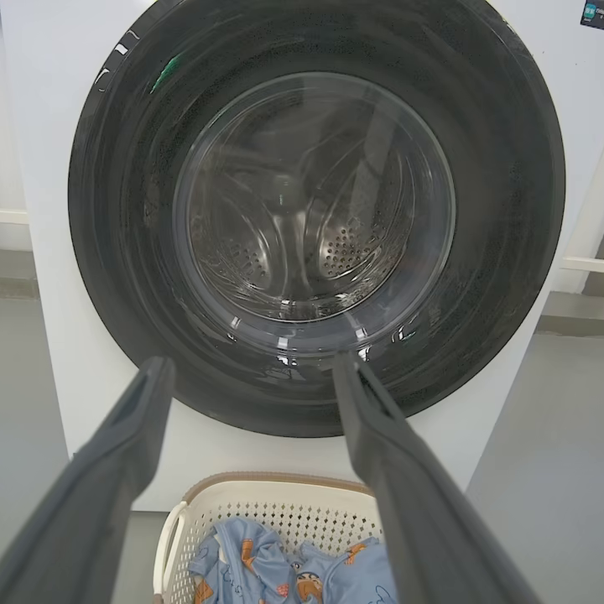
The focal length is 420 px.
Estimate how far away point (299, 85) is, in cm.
37.0
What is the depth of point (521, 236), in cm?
38.8
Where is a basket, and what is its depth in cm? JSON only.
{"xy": [320, 510], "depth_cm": 54.7}
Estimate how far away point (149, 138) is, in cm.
37.5
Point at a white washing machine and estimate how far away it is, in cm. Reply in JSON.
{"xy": [309, 160], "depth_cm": 42.5}
